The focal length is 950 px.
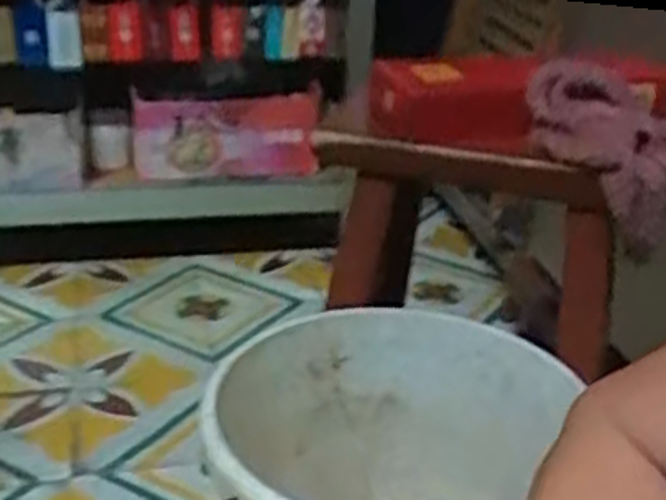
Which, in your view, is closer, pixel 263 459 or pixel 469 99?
pixel 263 459

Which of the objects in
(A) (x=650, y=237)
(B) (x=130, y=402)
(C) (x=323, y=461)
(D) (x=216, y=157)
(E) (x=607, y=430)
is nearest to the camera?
(E) (x=607, y=430)

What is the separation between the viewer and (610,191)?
0.79 meters

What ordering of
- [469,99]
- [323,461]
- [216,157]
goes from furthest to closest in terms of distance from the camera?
1. [216,157]
2. [469,99]
3. [323,461]

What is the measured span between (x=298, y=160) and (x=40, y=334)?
0.75 m

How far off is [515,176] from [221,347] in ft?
1.93

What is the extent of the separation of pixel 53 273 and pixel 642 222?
117.3 centimetres

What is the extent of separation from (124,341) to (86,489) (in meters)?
0.39

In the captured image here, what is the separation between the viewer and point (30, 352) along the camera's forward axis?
1.43 meters

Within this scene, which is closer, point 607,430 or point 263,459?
point 607,430

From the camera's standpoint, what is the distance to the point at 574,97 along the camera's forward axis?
31.35 inches

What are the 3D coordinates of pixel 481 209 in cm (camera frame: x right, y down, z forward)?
(23.9, -6.5, 153.4)

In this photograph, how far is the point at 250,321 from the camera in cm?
153.9

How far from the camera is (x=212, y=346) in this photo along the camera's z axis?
1.49 meters

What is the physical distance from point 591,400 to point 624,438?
0.04 metres

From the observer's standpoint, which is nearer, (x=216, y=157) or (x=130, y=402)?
(x=130, y=402)

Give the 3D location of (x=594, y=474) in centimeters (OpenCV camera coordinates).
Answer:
(9.6, 8.2, 34.7)

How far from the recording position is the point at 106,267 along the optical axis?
5.830ft

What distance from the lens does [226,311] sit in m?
1.57

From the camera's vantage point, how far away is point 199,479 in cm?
116.4

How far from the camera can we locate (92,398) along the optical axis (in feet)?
4.34

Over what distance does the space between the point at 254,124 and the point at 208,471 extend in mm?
853

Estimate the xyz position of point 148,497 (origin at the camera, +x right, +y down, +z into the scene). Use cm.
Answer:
(-21.9, 29.5, 112.9)
